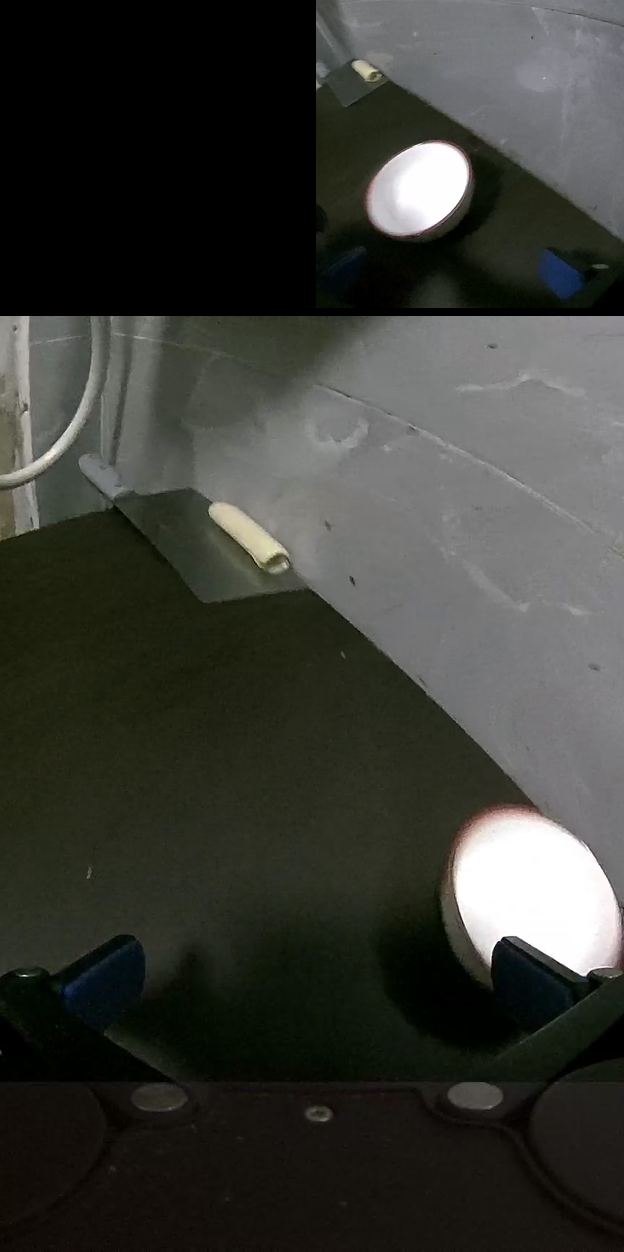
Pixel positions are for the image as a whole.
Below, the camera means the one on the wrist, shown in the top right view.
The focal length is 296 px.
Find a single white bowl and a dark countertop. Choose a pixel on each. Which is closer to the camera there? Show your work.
Single white bowl: at (419, 191), depth ≈ 22.2 cm
Dark countertop: at (323, 157), depth ≈ 35.8 cm
Comparison: 22.2 < 35.8
Answer: single white bowl
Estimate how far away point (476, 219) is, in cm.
22.3
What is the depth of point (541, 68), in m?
0.135
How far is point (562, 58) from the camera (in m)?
0.116
